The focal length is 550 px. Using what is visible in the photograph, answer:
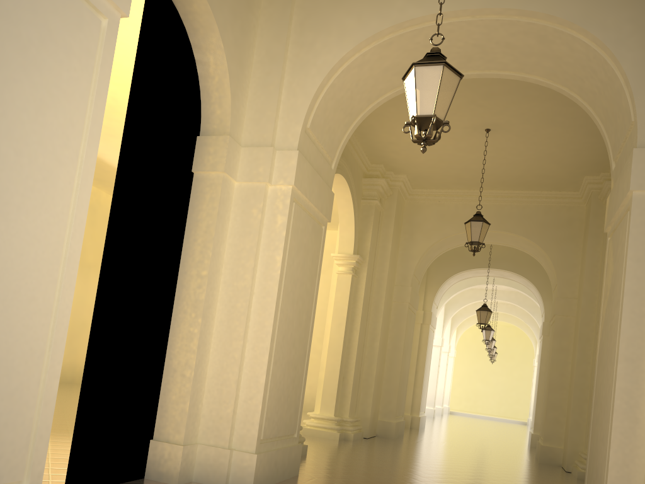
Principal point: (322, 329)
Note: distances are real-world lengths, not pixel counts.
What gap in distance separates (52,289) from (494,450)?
13531 millimetres

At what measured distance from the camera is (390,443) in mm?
13003

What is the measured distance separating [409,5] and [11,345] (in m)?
5.72

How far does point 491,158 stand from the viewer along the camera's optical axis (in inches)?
478

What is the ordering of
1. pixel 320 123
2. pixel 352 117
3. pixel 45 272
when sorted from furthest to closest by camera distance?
1. pixel 352 117
2. pixel 320 123
3. pixel 45 272

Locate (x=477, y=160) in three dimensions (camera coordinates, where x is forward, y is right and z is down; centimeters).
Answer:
(1235, 347, -380)

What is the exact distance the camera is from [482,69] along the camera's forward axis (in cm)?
722

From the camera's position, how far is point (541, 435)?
13922mm

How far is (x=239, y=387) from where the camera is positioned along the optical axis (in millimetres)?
6421

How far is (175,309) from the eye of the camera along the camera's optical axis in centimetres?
638

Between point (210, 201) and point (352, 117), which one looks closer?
point (210, 201)

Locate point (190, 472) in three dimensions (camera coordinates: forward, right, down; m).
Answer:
(6.28, -1.50, 1.63)

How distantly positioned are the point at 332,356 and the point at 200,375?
6677mm

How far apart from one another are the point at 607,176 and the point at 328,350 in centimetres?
727

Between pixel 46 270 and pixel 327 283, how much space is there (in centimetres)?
1703

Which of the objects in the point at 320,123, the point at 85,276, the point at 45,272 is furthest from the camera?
the point at 85,276

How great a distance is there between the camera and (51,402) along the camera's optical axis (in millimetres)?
3379

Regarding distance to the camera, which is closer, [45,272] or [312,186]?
[45,272]

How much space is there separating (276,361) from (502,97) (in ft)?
21.4

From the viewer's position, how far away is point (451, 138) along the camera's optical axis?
11434 mm

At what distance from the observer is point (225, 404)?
637 cm

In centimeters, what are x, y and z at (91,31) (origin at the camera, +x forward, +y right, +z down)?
(339, -142, -183)

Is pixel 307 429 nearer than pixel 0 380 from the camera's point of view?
No
